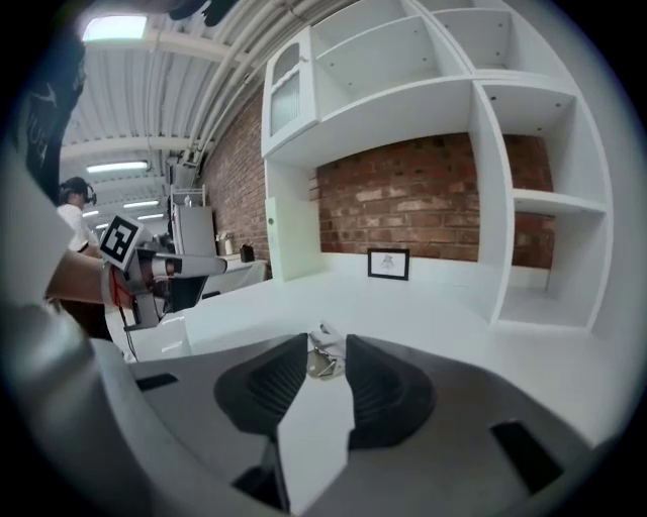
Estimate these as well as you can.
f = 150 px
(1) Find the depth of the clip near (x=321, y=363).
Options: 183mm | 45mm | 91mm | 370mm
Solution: 183mm
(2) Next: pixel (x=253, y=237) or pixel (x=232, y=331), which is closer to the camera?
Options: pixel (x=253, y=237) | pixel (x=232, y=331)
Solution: pixel (x=232, y=331)
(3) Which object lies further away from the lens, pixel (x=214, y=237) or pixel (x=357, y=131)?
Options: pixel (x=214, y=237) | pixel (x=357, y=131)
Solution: pixel (x=214, y=237)
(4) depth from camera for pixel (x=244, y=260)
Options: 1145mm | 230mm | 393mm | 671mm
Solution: 1145mm
